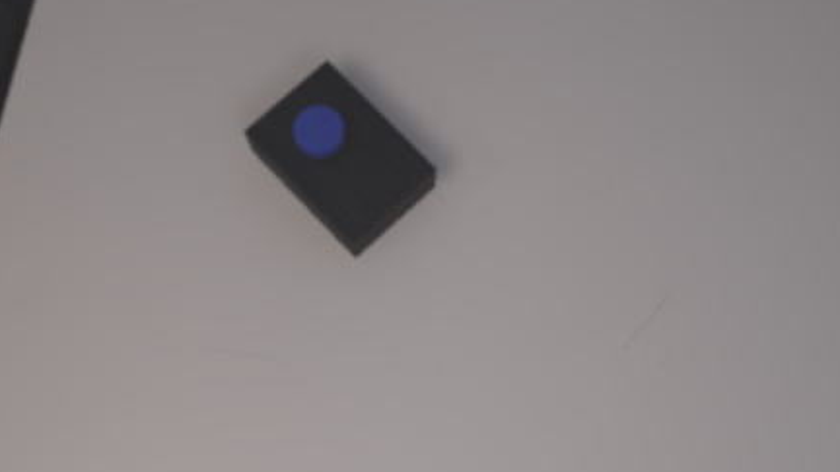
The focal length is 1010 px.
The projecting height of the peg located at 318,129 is 0.3 inches.
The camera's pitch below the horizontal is 74°.
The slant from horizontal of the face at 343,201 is 0°.
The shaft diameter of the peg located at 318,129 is 1.0 inches.
